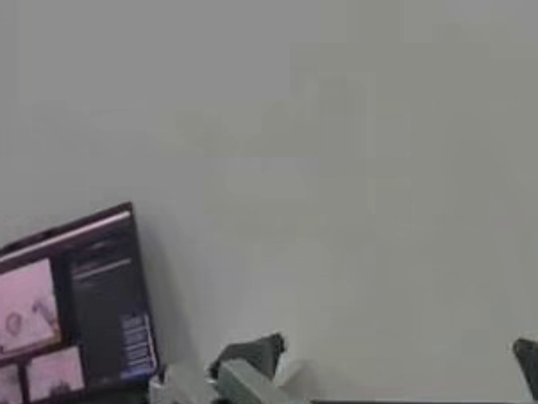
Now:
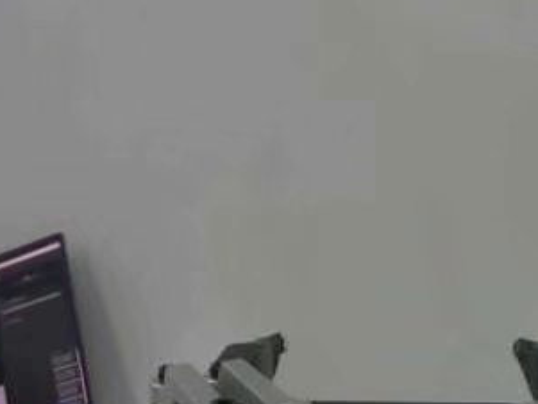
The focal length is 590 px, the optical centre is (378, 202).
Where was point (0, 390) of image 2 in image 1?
[75, 350]
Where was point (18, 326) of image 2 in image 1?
[91, 290]
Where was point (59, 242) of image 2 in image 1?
[128, 211]
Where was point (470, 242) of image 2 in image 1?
[535, 215]
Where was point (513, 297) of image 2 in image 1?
out of view
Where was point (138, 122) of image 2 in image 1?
[203, 94]
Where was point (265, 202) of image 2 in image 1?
[327, 174]
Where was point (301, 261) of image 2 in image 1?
[362, 233]
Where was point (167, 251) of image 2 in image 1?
[230, 220]
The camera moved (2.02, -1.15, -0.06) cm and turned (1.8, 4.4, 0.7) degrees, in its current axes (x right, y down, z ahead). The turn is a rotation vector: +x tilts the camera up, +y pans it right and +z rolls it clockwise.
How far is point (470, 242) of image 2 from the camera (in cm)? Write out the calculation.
Same point in image 1: (535, 215)
Lens distortion: small
Without the rotation = (535, 215) rotated by (-1.8, -4.4, -0.7) degrees = (488, 232)
Disparity in x = 488 - 470 = 18 px
Pixels from centre = 488 - 378 = 110 px
Depth = (focal length * move right - pixels from centre * move ahead) / disparity = (590 * 2.02 - 110 * (-0.06)) / 18 = (1191.8 - (-6.6)) / 18 = 1198.4 / 18 = 66.6 cm
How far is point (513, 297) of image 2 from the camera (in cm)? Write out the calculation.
Same point in image 1: out of view, so can't triangulate
Depth ≈ 66.9 cm
